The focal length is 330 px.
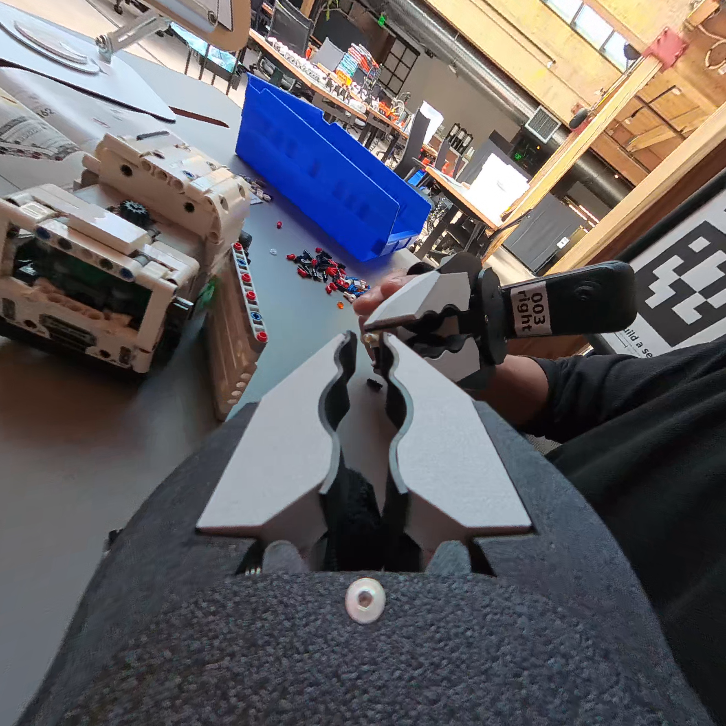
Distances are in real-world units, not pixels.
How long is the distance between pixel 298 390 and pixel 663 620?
0.930ft

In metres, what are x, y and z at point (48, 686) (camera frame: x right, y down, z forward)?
(-0.104, 0.107, 0.108)

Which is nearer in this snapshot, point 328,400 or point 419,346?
point 328,400

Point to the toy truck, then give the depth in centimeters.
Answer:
(102, 269), 16.4 centimeters

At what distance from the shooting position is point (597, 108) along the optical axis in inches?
172.49

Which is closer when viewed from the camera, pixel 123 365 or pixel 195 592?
pixel 195 592

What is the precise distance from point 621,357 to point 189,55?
136.13 inches

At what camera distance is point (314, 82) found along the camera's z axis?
268.9 cm

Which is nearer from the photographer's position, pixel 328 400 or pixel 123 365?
pixel 328 400

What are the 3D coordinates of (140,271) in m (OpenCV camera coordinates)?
(-0.102, -0.041, 0.156)

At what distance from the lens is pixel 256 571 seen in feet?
0.196

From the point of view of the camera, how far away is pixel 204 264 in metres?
0.208

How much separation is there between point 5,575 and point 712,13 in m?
5.632

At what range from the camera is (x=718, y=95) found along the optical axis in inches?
139.40

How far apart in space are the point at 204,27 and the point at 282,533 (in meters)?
0.580

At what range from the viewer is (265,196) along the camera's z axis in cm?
47.2

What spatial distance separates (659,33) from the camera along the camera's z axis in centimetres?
347.6

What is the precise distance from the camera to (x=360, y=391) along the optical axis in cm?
30.5
